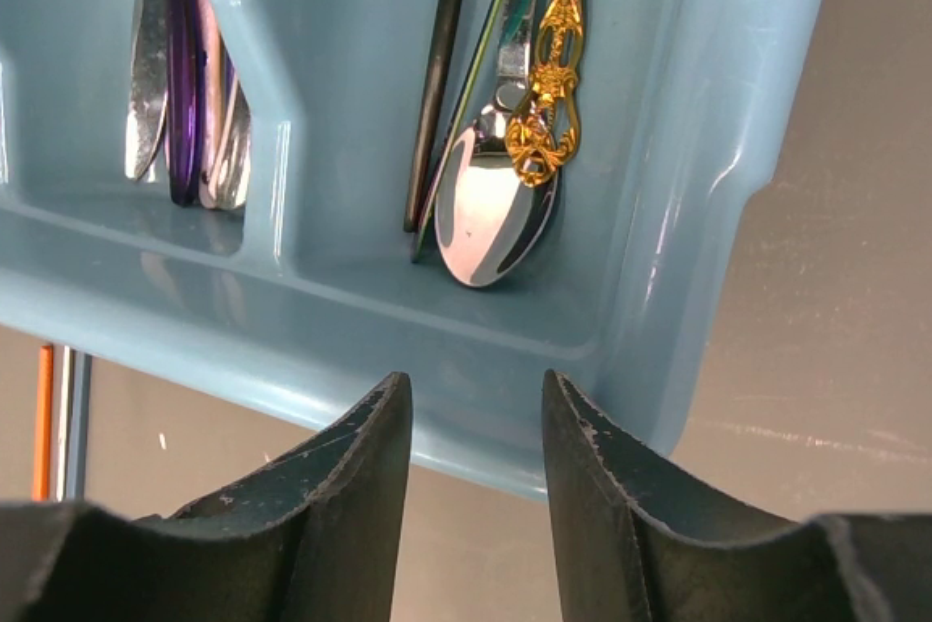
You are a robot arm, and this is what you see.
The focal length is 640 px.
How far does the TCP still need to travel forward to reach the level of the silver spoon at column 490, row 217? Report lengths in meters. Approx. 0.078 meters.
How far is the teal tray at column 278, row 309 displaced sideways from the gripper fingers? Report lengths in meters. 0.061 meters to the left.
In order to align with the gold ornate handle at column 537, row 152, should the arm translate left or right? Right.
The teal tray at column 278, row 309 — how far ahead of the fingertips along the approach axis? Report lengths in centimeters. Approx. 4.1 centimeters.
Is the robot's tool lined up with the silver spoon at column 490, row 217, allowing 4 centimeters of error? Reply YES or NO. YES.
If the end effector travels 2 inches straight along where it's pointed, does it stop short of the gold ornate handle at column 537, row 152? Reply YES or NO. YES.
